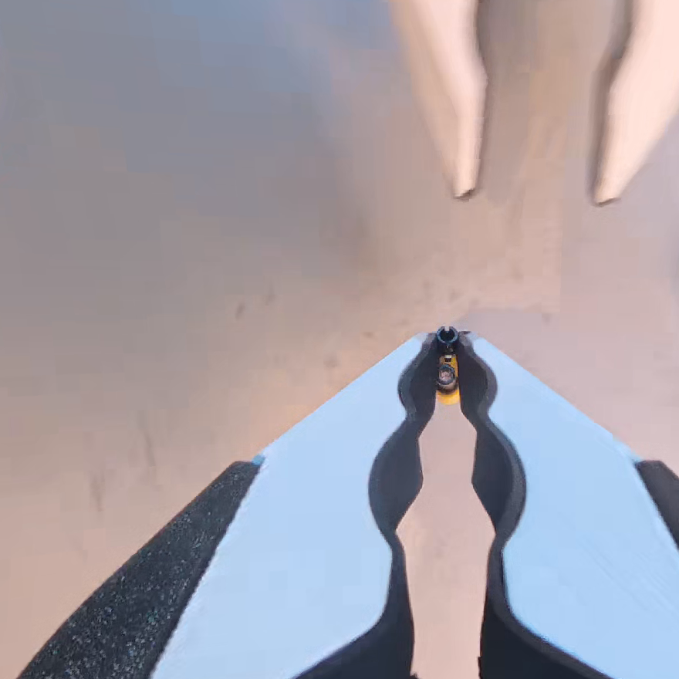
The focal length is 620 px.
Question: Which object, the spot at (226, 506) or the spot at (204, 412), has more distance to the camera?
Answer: the spot at (204, 412)

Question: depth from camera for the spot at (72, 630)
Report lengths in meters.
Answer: ~0.074 meters

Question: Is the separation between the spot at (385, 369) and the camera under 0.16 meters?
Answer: yes

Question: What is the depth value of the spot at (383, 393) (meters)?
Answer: ~0.112 meters

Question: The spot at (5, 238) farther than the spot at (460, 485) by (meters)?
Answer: ~0.034 meters

